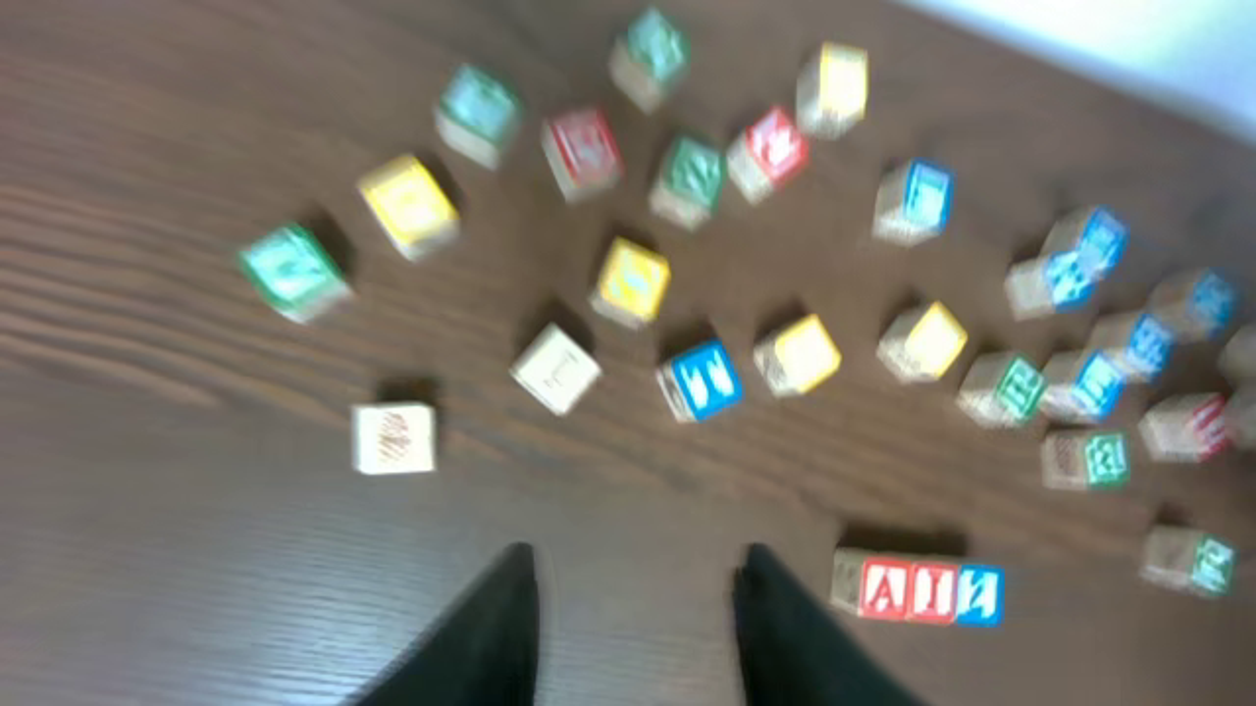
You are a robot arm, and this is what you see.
In standard image coordinates, where y grows downward, which of the block at 556,371 or the cube at 770,148 has the larger y value?
(1) the block
(2) the cube

(1) the block

A person stands opposite the camera, facing it. Is 'reach right from the cube at 770,148' the right advice for getting the block at 556,371?
(1) yes
(2) no

(1) yes

Which way could the block at 556,371 slide in the image and risk hitting the cube at 770,148, right or left?
(1) left
(2) right

(2) right

